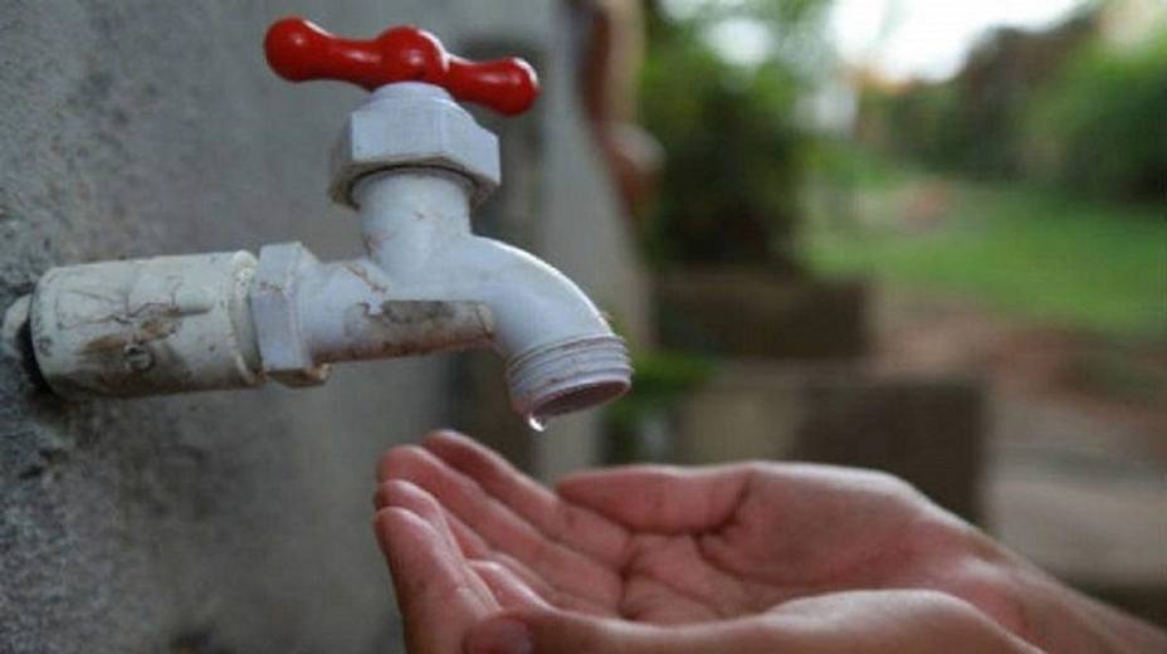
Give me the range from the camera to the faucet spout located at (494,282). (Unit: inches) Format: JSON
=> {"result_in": 14.1}
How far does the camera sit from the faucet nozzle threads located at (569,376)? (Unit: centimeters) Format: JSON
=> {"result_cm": 34.5}
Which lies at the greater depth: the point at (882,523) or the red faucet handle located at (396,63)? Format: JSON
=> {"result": "point at (882,523)"}
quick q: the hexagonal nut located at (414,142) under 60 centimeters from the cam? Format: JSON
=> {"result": true}
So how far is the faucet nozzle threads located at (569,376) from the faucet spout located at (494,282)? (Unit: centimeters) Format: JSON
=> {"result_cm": 2.9}
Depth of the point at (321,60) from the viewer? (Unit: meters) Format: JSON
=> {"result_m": 0.358}
